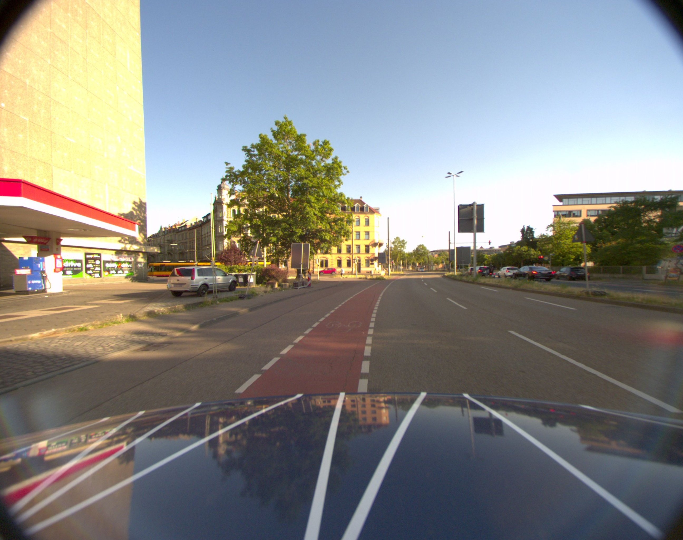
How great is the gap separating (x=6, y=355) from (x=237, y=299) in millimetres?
7090

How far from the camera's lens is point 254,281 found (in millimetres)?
17474

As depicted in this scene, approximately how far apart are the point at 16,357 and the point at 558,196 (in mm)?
98995

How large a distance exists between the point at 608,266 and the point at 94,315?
143ft

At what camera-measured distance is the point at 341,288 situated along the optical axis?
66.1 feet

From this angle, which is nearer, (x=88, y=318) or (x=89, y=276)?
(x=88, y=318)

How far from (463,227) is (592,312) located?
1660 centimetres

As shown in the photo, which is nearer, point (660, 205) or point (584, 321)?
point (584, 321)

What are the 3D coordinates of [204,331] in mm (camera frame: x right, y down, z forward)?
(-4097, 1727, 7115)

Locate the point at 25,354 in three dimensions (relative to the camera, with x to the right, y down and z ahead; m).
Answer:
(-6.22, 1.60, 4.70)

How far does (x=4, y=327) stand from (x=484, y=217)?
29.0 meters

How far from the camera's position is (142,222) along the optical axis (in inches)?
1122

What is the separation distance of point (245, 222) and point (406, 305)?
62.6 feet

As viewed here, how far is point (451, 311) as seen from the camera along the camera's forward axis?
28.1ft

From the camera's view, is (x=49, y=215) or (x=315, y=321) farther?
(x=49, y=215)

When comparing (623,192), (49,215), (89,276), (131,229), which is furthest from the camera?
(623,192)

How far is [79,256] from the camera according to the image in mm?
21716

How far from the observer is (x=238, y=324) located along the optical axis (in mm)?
7904

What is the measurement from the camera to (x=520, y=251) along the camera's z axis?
70.3 m

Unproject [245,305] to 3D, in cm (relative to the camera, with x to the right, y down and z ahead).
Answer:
(-444, 149, 1089)

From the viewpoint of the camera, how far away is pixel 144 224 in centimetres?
2888

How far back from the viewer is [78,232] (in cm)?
1311

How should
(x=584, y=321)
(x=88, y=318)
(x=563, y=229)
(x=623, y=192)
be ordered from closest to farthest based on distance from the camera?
1. (x=584, y=321)
2. (x=88, y=318)
3. (x=563, y=229)
4. (x=623, y=192)
